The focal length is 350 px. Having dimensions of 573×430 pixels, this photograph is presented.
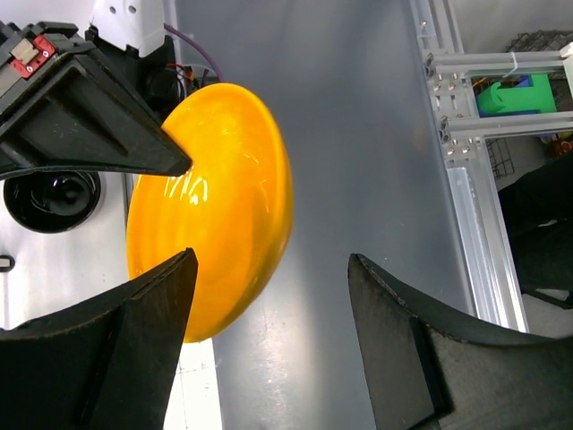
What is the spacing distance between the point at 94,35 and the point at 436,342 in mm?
446

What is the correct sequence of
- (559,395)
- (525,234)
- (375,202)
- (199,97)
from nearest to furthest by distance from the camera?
(559,395), (199,97), (375,202), (525,234)

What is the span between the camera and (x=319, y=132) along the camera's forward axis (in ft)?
1.855

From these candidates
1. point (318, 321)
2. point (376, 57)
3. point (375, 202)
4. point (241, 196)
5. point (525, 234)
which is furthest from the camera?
point (525, 234)

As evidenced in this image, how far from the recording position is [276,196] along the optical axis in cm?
13.2

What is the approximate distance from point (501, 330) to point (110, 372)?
0.283 ft

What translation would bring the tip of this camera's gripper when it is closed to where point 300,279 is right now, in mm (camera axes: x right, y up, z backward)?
(29, -75, -374)

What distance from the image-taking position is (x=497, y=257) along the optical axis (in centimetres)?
57.8

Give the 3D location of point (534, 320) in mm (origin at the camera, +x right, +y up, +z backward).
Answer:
(961, -397, -1337)

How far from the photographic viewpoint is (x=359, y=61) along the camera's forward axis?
59.8 cm

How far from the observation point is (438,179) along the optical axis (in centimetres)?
58.5

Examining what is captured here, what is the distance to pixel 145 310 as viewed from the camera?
98mm

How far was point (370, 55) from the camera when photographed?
1.981 ft

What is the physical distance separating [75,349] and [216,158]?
0.148m

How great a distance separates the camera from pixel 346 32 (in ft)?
1.981

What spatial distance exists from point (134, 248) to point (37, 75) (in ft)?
0.326

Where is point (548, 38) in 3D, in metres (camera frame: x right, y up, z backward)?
(0.894, 0.608, -1.179)

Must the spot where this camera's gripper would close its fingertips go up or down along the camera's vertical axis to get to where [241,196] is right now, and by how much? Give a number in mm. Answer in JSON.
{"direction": "up", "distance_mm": 29}

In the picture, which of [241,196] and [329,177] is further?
[329,177]

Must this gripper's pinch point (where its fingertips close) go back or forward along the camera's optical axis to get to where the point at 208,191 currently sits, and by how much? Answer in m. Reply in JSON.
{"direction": "forward", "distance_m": 0.062}

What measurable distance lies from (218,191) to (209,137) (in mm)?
32

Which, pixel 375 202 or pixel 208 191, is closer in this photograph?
pixel 208 191

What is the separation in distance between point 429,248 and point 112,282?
1.577 ft

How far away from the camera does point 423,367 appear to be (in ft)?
0.230

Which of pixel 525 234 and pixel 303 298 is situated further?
pixel 525 234

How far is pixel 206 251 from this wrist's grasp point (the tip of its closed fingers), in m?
0.072

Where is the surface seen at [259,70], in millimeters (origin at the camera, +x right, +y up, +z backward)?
(-42, 238, -566)
